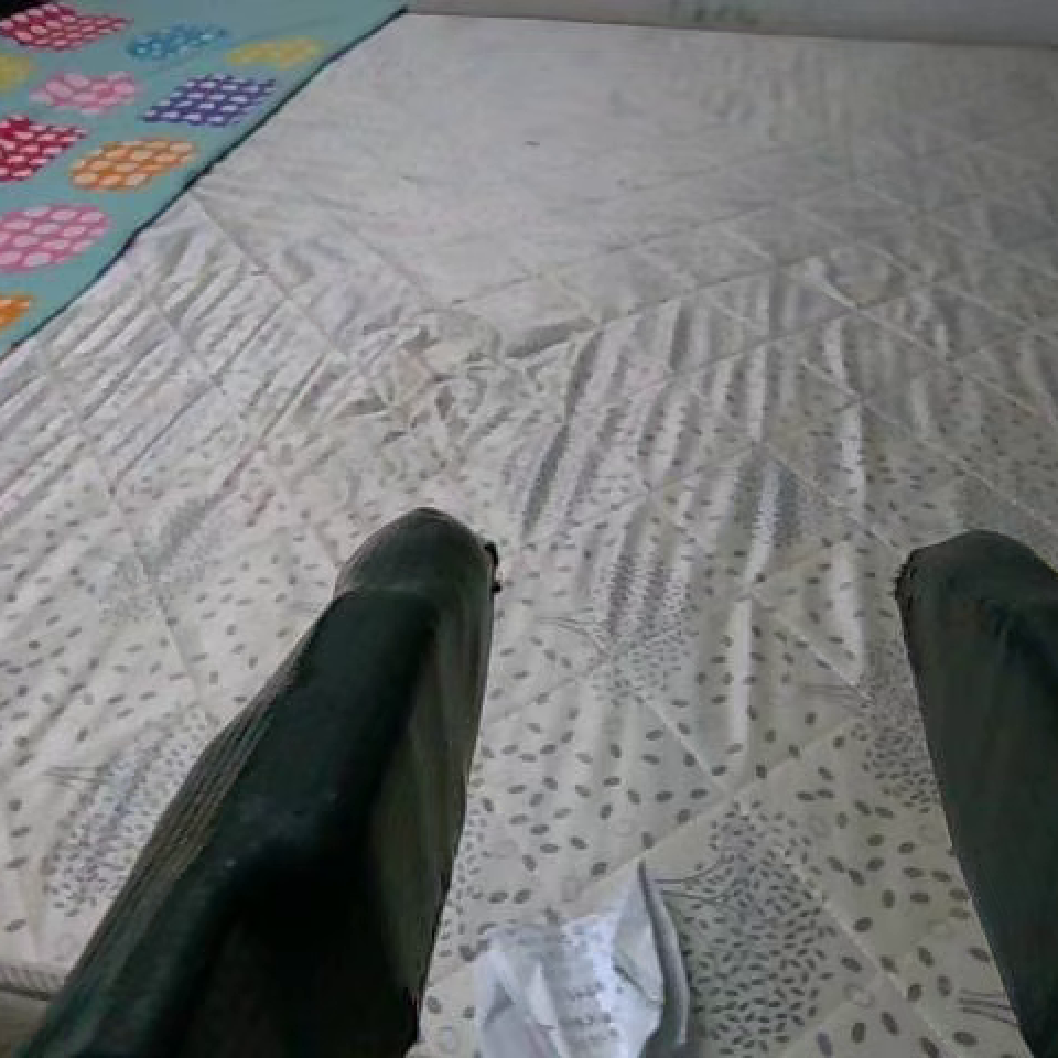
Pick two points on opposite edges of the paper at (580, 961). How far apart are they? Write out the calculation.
Physical size ≈ 9.0 cm
Edges: (474, 961), (682, 961)
Size in pixels = 682 - 474 = 208 px
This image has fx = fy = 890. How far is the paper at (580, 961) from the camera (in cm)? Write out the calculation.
Distance = focal length × physical size / size in pixels = 890 × 9.0 / 208 = 38.5 cm
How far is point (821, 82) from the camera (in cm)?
114.2
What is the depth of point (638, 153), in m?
0.985
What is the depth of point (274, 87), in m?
1.112
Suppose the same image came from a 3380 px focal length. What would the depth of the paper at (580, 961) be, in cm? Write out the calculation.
Distance = focal length × physical size / size in pixels = 3380 × 9.0 / 208 = 146.2 cm
